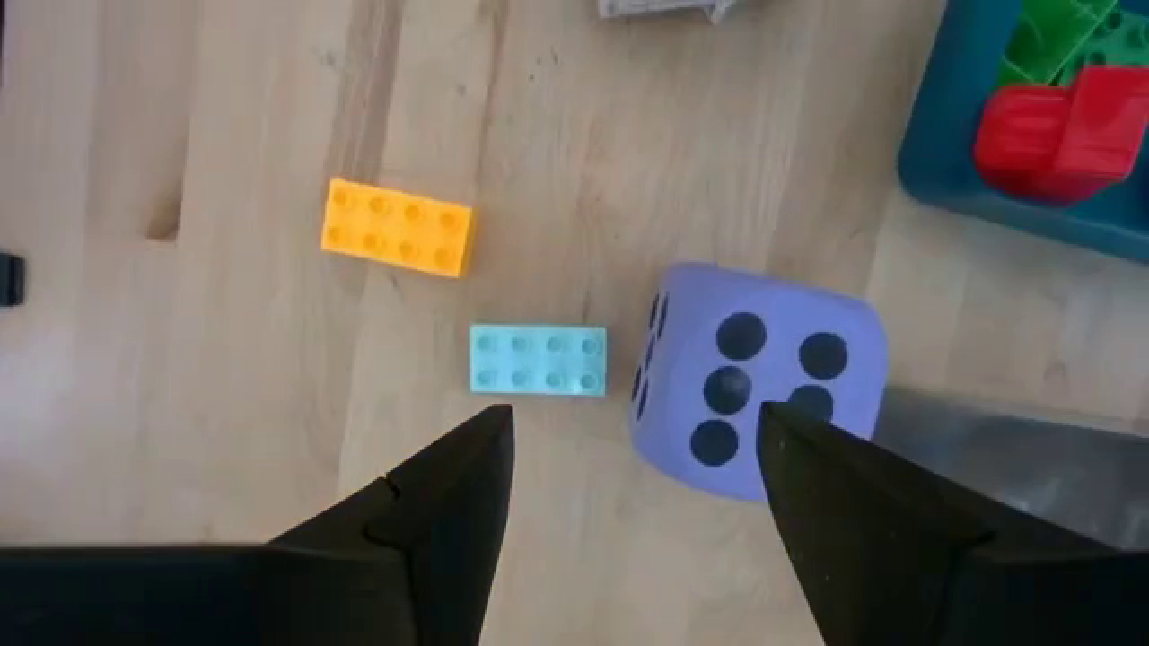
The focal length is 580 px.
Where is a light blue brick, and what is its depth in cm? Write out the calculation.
Location: (541, 361)
Edge pixels: (469, 358), (605, 361)
Size in pixels = √((605 − 469)² + (361 − 358)²) = 136 px
Actual size ≈ 6.3 cm
Depth = focal length × actual size / size in pixels = 580 × 6.3 / 136 = 26.9 cm
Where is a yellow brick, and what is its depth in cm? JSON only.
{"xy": [397, 228], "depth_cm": 25.3}
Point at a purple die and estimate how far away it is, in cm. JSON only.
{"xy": [756, 363], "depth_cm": 19.7}
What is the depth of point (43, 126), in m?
0.27
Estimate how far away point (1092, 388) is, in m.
0.27
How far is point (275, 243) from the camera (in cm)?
27.6
